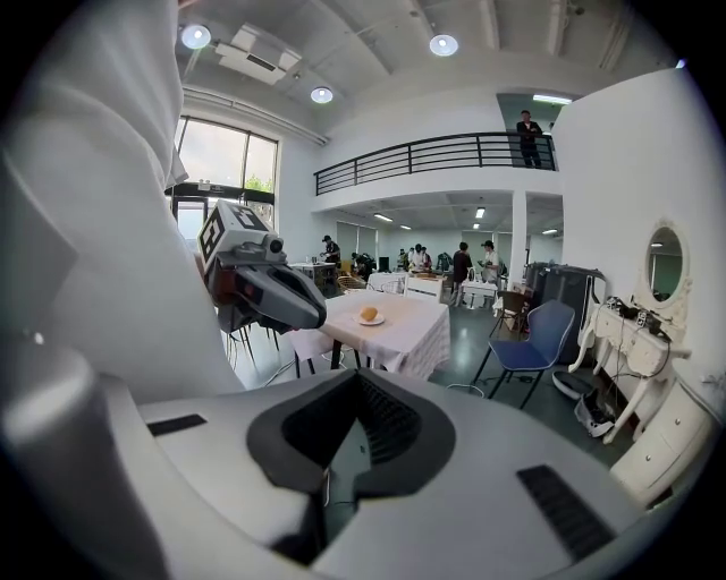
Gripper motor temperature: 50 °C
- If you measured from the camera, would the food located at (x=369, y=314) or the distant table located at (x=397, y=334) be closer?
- the distant table
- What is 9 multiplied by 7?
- 9 multiplied by 7 is 63.
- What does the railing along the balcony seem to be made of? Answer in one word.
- Metal
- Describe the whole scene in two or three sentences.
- A wide, fisheye view shows a large white room with a high ceiling, a balcony with a black railing, and a small table with a plate on it. Several people are standing around tables in the background, and one person is up on the balcony. On the right are a blue chair and a white vanity with an oval mirror, and gripper parts fill the foreground.
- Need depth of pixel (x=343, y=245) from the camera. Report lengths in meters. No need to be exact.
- 6.6m
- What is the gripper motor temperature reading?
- The gripper motor temperature is 50 °C.
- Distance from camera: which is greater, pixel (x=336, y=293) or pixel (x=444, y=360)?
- pixel (x=336, y=293)
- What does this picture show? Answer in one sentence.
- It shows a gripper's view of a spacious indoor room with a cloth-covered table, chairs, a vanity and people in the background.
